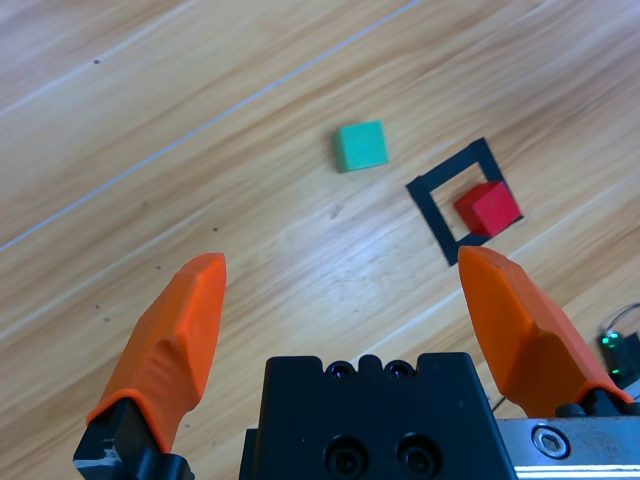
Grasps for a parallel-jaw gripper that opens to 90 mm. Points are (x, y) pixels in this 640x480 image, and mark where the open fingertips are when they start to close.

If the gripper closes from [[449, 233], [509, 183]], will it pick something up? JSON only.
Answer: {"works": true}

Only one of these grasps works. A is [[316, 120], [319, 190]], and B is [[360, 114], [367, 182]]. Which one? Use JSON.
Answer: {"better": "B", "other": "slips"}

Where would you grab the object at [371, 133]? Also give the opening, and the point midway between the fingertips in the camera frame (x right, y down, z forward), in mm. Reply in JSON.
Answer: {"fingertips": [[345, 188], [371, 112]], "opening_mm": 78, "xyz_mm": [39, -92, 390]}

